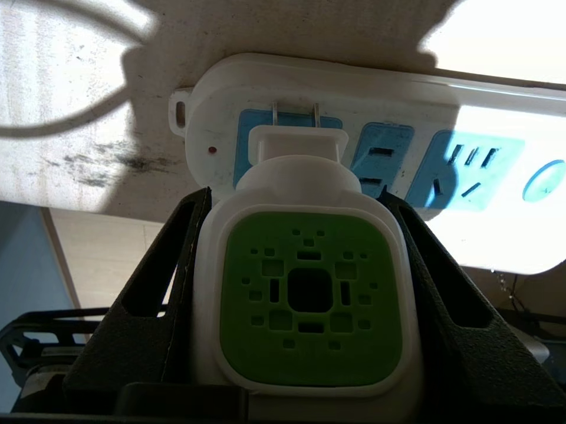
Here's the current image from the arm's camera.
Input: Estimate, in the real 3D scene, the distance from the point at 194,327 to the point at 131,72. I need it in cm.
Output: 11.4 cm
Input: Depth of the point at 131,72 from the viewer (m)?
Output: 0.150 m
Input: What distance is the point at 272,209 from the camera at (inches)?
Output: 3.5 in
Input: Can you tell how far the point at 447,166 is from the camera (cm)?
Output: 15.3 cm
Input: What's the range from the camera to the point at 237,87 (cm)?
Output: 13.0 cm
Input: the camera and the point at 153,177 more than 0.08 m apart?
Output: yes
